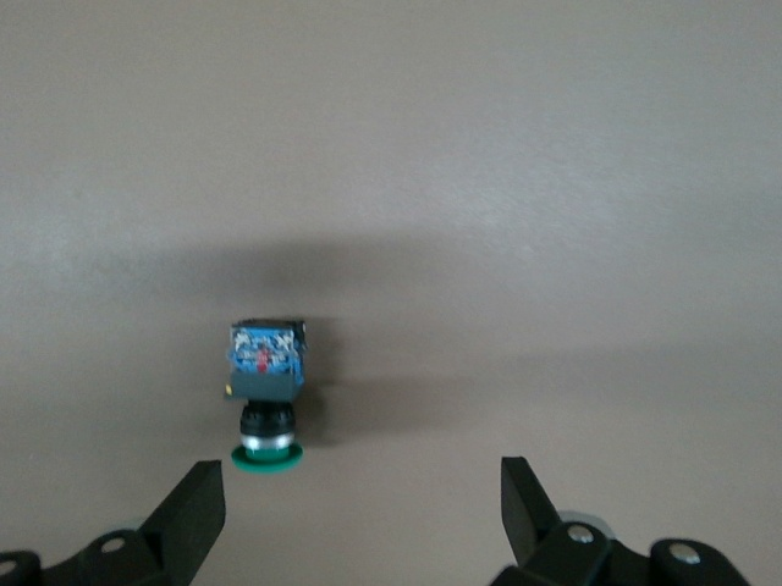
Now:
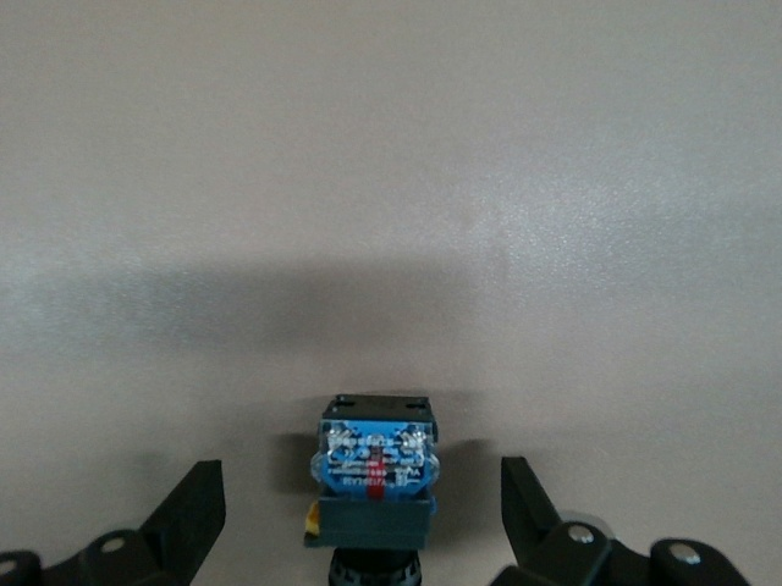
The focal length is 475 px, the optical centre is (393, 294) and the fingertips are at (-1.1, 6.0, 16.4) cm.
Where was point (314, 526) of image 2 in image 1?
[229, 389]
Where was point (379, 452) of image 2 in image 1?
[263, 346]
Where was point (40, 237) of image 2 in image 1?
[69, 219]
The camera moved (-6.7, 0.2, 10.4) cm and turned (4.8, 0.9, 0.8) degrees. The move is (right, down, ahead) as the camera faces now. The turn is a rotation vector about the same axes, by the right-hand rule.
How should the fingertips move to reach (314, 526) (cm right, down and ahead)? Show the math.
Same point in image 1: (229, 389)
Lens distortion: small
With the camera's turn undone = (229, 389) rotated by (-4.8, -0.9, -0.8) degrees = (219, 434)
Parallax in x = 219 - 314 = -95 px
Pixels from centre = 219 - 393 = -174 px
Depth = (focal length * move right - pixels from centre * move ahead) / parallax = (475 * (-6.7) - (-174) * 10.4) / (-95) = (-3182.5 - (-1809.6)) / (-95) = -1372.9 / (-95) = 14.5 cm
Right of the camera = (x - centre x) * depth / focal length = (314 - 393) * 14.5 / 475 = -2.4 cm
Down from the camera = (y - centre y) * depth / focal length = (526 - 294) * 14.5 / 475 = 7.1 cm
Offset = (right, down, depth) - fingertips = (-2.4, 7.1, 14.5) - (-1.1, 6.0, 16.4) = (-1.3, 1.1, -1.9) cm
Would closing now pinch that exact spot? yes
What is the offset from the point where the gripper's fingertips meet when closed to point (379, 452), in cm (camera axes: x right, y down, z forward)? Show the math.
Same point in image 1: (263, 346)
Lens distortion: small
With the camera's turn undone = (263, 346) rotated by (-4.8, -0.9, -0.8) degrees = (254, 389)
Parallax in x = 254 - 379 = -125 px
Pixels from centre = 254 - 393 = -139 px
Depth = (focal length * move right - pixels from centre * move ahead) / parallax = (475 * (-6.7) - (-139) * 10.4) / (-125) = (-3182.5 - (-1445.6)) / (-125) = -1736.9 / (-125) = 13.9 cm
Right of the camera = (x - centre x) * depth / focal length = (379 - 393) * 13.9 / 475 = -0.4 cm
Down from the camera = (y - centre y) * depth / focal length = (452 - 294) * 13.9 / 475 = 4.6 cm
Offset = (right, down, depth) - fingertips = (-0.4, 4.6, 13.9) - (-1.1, 6.0, 16.4) = (0.7, -1.4, -2.5) cm
Would closing now pinch that exact spot? maybe
